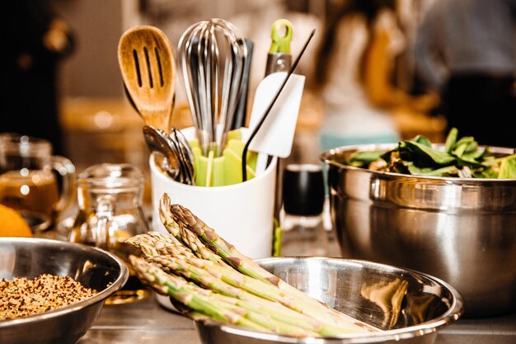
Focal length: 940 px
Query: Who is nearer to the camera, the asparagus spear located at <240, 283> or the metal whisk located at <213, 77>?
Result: asparagus spear
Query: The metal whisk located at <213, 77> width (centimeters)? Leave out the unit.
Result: 5.9
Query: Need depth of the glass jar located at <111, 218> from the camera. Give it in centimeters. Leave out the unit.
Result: 99.4
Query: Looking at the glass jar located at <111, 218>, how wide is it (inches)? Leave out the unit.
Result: 3.0
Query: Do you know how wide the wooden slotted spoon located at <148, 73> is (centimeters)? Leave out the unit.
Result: 5.3
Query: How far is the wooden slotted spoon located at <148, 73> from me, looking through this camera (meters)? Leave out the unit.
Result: 0.955
